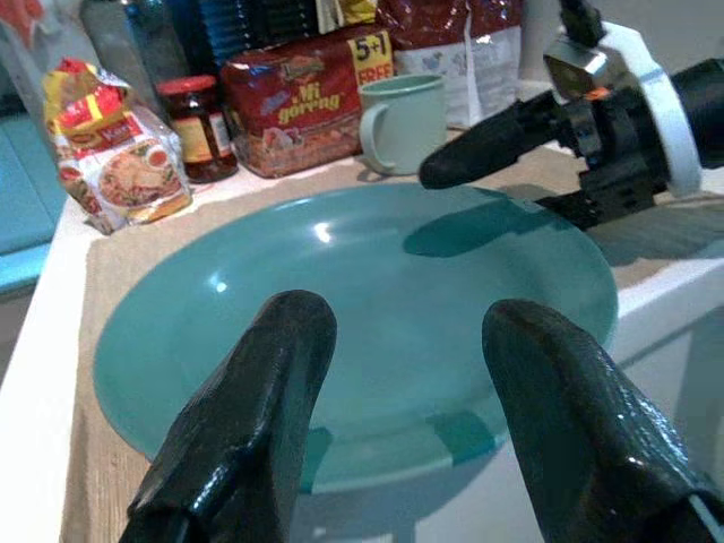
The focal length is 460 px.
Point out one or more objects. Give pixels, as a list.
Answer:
- plate [350,306]

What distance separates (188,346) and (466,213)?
170mm

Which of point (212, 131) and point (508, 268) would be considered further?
point (212, 131)

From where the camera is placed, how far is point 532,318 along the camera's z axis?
0.088 meters

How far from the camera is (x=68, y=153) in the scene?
1.270 ft

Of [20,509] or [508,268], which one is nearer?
[20,509]

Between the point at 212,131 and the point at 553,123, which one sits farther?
the point at 212,131

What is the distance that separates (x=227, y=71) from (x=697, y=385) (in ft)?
1.559

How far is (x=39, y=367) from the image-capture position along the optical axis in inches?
9.72

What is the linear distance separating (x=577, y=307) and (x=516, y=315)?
11.2 centimetres

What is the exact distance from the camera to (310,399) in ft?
0.302

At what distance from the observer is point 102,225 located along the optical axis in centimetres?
41.7

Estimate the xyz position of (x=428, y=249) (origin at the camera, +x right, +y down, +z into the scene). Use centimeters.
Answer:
(3.6, -1.2, 27.2)

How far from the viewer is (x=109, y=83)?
39.9 cm

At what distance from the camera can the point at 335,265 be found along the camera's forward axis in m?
0.278

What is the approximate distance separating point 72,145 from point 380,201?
27.8 cm

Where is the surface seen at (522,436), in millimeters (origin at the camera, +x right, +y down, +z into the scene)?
(29, 31, 87)

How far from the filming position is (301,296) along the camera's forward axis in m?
0.096
